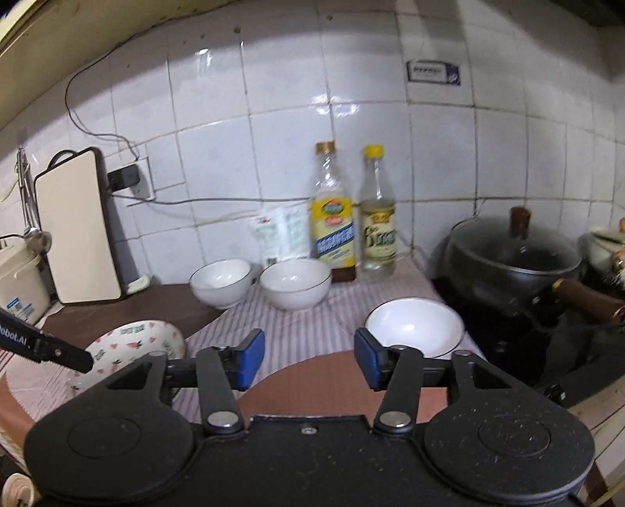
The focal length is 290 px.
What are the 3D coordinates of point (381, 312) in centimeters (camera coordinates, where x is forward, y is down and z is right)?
(36.3, 5.2, 9.5)

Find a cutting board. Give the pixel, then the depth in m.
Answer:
[76,230], 0.529 m

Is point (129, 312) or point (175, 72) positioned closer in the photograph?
point (175, 72)

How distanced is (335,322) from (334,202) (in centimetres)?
20.3

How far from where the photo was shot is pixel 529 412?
4.8 centimetres

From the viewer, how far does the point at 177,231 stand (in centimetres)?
58.5

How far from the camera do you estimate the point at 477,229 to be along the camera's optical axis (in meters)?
0.441

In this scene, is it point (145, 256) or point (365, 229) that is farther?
point (145, 256)

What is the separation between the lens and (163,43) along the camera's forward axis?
395mm

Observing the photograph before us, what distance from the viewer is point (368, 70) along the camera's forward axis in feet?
1.431

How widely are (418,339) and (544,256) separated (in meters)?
0.235

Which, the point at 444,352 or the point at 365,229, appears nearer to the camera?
the point at 444,352

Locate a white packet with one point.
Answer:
(283, 234)

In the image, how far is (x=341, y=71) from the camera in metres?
0.439

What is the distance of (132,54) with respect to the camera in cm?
39.7

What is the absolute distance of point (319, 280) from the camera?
0.502 metres

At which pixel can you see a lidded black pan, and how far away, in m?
(512, 254), 0.345 m

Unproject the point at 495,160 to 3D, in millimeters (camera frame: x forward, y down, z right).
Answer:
(502, -244, 413)

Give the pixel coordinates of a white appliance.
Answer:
(18,281)

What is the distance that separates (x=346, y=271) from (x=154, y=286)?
44.9 centimetres

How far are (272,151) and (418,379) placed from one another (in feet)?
1.703
